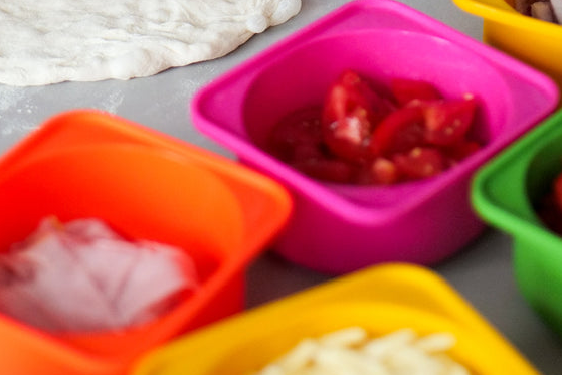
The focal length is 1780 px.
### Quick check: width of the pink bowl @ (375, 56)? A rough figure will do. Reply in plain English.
The pink bowl @ (375, 56): about 11 cm.

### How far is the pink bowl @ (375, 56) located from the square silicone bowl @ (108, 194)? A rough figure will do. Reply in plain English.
roughly 14 cm

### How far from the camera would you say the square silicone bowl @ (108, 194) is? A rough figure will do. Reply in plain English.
Approximately 76 cm.

